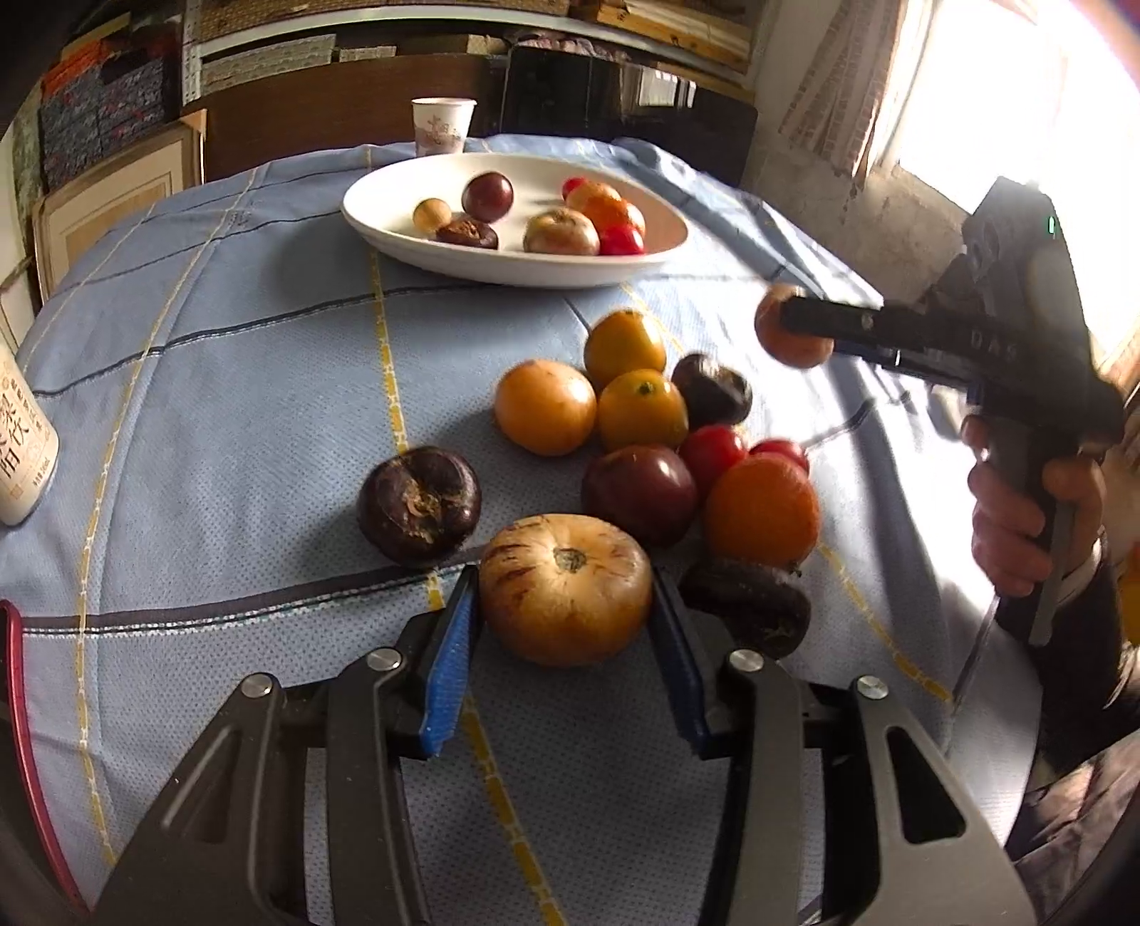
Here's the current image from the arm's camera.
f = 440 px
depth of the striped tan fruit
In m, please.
0.103 metres.
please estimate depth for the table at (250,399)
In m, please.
0.162 metres.
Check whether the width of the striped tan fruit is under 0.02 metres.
No.
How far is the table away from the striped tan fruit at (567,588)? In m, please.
0.168 metres.
